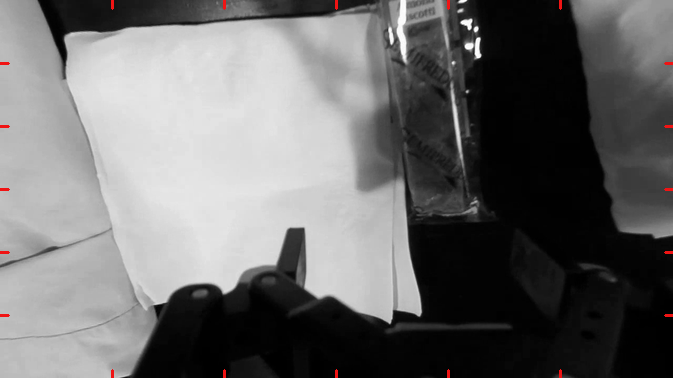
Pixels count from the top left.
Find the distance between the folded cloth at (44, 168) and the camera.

20.4 cm

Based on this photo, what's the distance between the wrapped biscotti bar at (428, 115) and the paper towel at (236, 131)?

9.8 cm

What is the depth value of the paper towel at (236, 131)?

20.1 cm

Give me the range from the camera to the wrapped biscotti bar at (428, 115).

17.2 cm

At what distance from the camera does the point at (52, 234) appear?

22.0 cm

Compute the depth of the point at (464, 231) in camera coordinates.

21.2 cm

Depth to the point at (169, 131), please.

20.5 cm

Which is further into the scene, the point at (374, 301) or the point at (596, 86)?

the point at (374, 301)

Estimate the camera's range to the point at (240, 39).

18.0 cm

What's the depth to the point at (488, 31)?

16.5 cm

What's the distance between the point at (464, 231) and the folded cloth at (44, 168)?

22.8 cm

